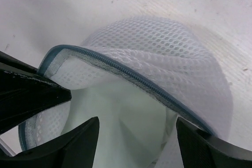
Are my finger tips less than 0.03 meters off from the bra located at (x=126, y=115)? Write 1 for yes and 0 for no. 0
